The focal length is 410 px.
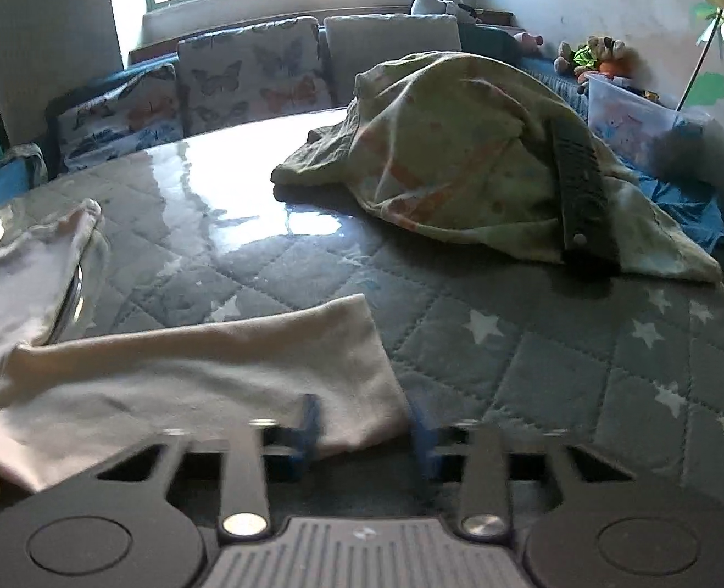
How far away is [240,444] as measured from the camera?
79 millimetres

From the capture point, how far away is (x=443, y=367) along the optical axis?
19.1 cm

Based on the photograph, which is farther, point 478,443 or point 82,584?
point 478,443

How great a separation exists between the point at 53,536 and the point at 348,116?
384 mm

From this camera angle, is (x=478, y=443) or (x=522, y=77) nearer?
(x=478, y=443)

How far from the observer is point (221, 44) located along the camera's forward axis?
1.40 meters

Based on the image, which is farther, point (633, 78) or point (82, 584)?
point (633, 78)

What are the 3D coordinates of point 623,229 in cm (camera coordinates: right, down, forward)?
(18.6, -4.8, 24.5)

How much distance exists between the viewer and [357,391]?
0.510 feet

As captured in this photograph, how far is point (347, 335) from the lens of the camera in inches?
6.65

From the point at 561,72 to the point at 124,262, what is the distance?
5.903ft

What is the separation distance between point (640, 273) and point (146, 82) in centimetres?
183.3

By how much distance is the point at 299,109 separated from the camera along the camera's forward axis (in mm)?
1550

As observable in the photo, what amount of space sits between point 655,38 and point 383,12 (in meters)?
1.47

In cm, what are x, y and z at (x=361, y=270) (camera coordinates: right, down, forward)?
(-0.1, -1.5, 25.1)

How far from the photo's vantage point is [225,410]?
16.0cm

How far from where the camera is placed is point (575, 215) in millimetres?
240
